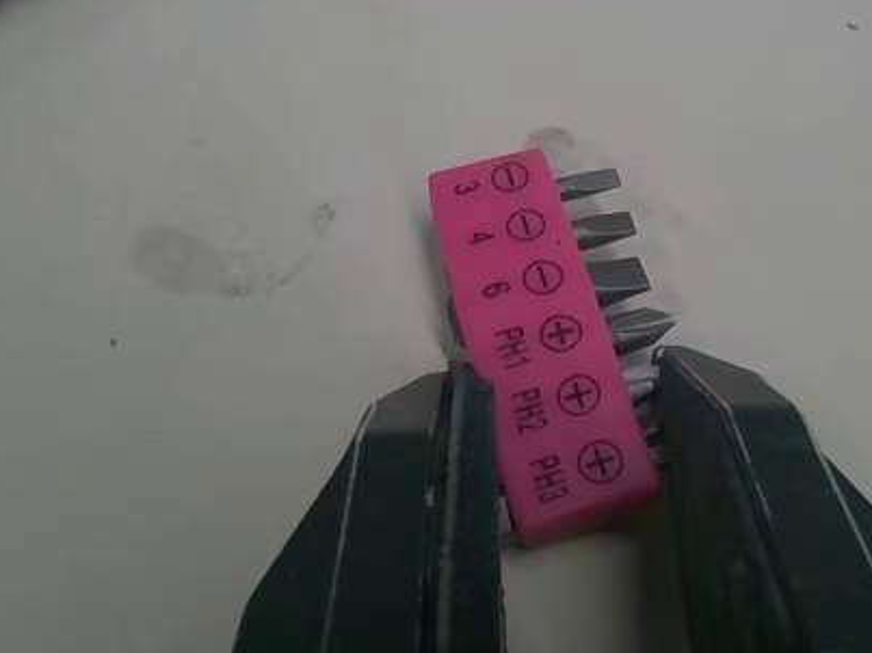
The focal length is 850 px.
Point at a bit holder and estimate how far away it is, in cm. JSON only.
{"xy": [518, 271], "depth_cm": 10.0}
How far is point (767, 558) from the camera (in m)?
0.063
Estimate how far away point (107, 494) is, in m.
0.095
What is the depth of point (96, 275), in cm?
11.1
